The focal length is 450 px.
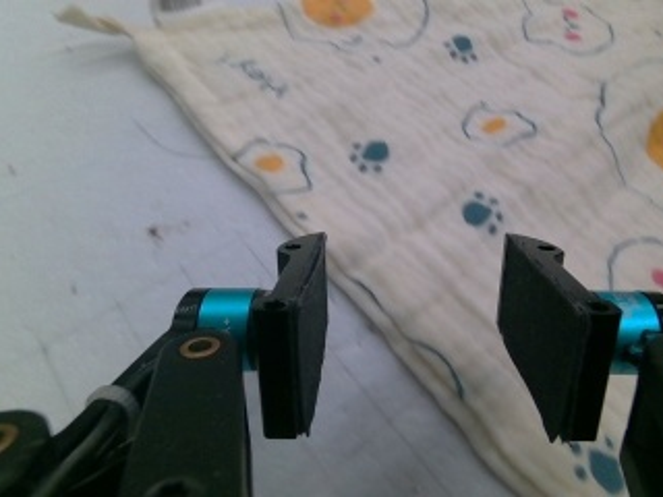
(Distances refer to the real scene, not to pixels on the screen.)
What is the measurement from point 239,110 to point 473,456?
147 mm

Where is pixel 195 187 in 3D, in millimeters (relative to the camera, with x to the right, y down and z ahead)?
(-46, -21, 158)

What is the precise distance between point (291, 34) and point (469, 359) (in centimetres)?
17.1

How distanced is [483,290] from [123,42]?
7.33 inches

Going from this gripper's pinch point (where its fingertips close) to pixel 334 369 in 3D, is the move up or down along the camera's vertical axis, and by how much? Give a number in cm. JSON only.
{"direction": "down", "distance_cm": 2.5}

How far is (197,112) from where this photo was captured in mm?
180

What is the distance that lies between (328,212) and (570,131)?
4.42 inches

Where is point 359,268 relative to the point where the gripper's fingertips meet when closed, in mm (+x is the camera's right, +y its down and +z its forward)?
(-11, -1, 28)

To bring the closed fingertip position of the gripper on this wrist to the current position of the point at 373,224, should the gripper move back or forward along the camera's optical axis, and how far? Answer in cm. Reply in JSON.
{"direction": "forward", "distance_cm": 3.8}

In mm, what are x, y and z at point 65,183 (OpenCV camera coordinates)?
(-88, -22, 158)

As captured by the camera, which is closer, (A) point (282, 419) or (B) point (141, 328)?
(A) point (282, 419)

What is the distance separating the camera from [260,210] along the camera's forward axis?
0.153 metres

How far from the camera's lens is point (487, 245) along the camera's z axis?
0.482 ft

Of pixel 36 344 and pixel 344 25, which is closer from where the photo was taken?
pixel 36 344

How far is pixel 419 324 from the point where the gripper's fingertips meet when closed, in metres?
0.024

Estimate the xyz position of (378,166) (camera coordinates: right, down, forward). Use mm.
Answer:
(18, -30, 166)

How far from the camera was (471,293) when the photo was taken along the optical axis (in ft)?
0.446

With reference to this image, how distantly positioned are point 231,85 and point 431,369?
5.51 inches

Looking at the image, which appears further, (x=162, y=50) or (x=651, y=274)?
(x=162, y=50)

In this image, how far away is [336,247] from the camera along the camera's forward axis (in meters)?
0.145

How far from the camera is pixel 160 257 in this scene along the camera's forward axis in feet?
0.465

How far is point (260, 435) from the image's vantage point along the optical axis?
106mm

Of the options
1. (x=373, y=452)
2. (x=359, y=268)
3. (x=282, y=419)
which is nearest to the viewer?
(x=282, y=419)

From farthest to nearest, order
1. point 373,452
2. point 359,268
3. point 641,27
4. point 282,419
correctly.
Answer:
point 641,27
point 359,268
point 373,452
point 282,419

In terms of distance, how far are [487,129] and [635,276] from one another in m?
0.079

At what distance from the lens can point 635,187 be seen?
0.164m

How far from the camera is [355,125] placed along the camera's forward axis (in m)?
0.179
